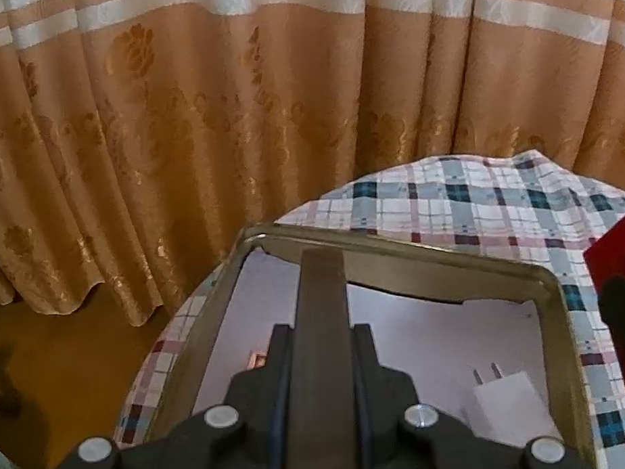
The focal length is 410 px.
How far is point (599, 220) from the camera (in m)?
0.32
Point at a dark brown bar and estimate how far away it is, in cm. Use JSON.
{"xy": [322, 346], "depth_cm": 10.3}
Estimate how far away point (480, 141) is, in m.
0.52
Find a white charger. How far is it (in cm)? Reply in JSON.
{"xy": [506, 396], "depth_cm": 18.6}
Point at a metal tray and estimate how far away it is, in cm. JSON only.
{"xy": [558, 312], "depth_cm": 21.0}
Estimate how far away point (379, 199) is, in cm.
33.5
